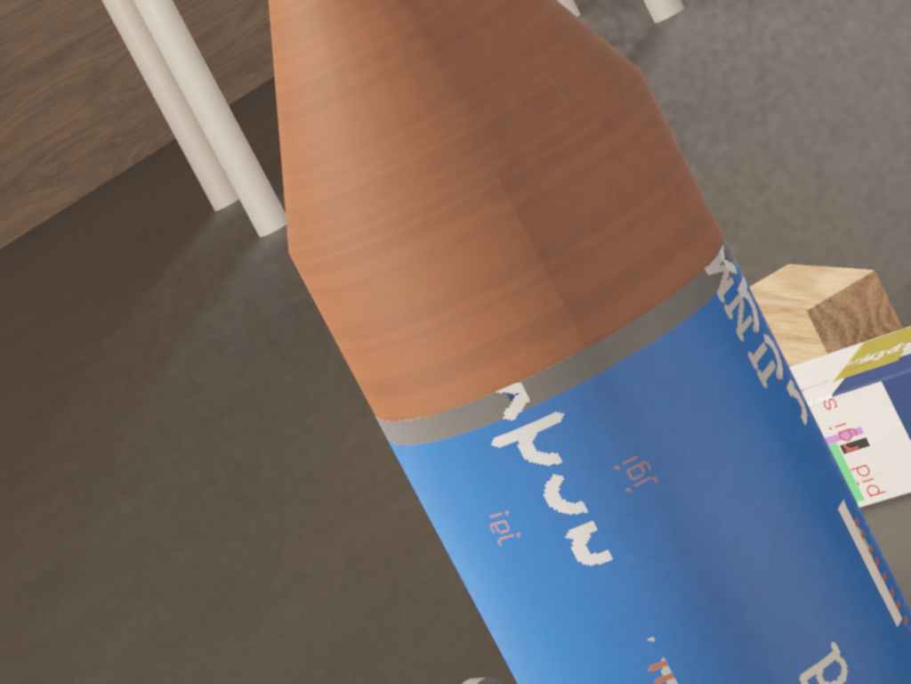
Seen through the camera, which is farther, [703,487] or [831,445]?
[831,445]

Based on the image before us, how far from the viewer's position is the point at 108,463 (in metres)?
1.55

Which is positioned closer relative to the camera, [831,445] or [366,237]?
[366,237]

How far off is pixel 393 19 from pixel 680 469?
0.319 ft

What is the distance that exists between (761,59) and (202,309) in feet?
1.53

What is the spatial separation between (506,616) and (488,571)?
10 millimetres

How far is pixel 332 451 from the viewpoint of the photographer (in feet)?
4.19

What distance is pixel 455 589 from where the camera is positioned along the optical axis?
954mm

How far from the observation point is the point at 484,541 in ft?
1.65

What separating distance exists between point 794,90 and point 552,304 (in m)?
1.14

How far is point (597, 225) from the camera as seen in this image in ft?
1.58

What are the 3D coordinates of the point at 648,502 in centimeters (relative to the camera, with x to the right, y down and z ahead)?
(3.5, 2.9, 48.8)

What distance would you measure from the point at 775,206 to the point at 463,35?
836 millimetres

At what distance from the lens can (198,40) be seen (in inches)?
152.03

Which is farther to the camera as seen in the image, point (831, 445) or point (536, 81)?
point (831, 445)

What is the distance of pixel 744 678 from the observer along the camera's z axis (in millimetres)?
495

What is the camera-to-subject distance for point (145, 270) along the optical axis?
2397 mm

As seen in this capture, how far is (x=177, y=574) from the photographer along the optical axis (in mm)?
1193

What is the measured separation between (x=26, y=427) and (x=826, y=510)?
54.71 inches

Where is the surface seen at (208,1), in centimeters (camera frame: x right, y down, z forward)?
(-36.1, -49.7, 390.1)

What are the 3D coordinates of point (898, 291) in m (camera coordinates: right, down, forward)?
(0.172, -0.020, 1.038)
